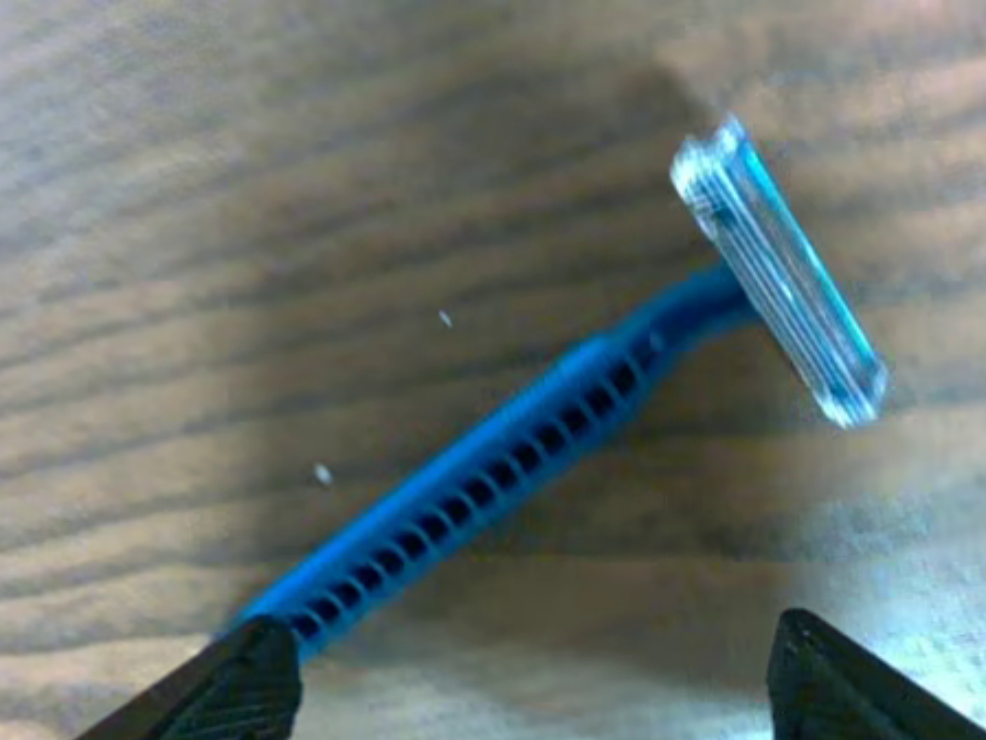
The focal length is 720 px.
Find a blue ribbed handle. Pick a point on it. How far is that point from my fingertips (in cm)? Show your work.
Where the fingertips would meet: at (507, 650), depth: about 9.5 cm
Blue ribbed handle: at (561, 418), depth: about 10.8 cm
Forward = object depth - fingertip depth = 10.8 - 9.5 = 1.3 cm
Right of the fingertips: about 0.8 cm
Down from the fingertips: about -3.1 cm
Total distance = sqrt(forward^2 + right^2 + down^2) = sqrt(1.3^2 + 0.8^2 + (-3.1)^2) = 3.5 cm
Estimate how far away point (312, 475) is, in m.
0.121
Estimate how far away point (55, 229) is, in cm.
12.9
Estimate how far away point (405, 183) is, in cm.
11.6
